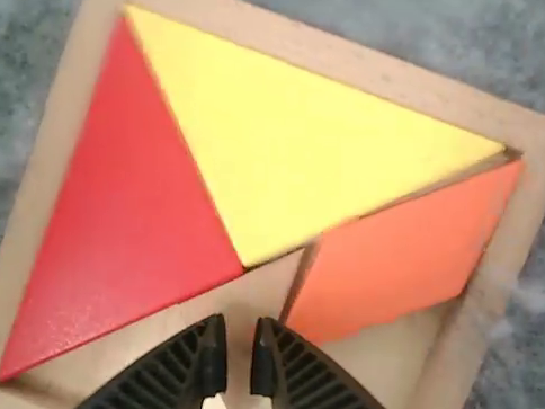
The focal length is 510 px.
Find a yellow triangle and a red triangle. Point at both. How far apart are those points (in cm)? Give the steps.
Yellow triangle: pixel (300, 152), depth ≈ 12.4 cm
Red triangle: pixel (136, 242), depth ≈ 12.6 cm
Difference in the image plane ≈ 4.6 cm
Depth difference = 12.6 − 12.4 = 0.2 cm
Straight-line distance = √(difference in the image plane² + depth difference²) = √(4.6² + 0.2²) = 4.6 cm
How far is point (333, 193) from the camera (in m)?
0.124
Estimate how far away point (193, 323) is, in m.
0.119
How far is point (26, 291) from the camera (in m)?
0.129
